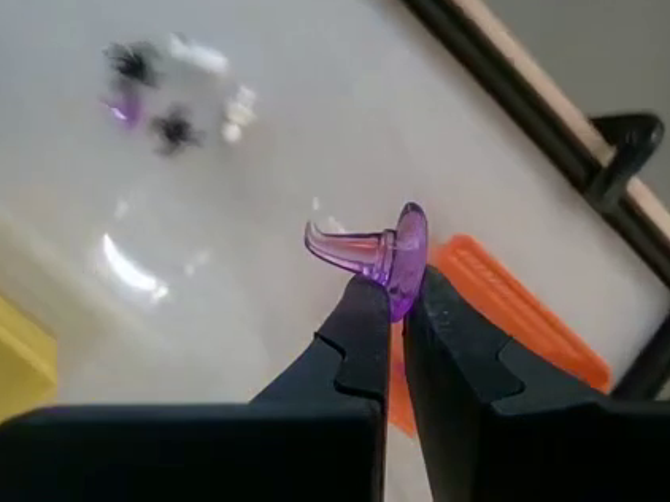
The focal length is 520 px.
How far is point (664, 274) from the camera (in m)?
0.41
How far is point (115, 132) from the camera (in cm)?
30.8
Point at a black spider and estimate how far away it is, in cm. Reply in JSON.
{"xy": [180, 135], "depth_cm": 31.6}
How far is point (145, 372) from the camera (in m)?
0.32
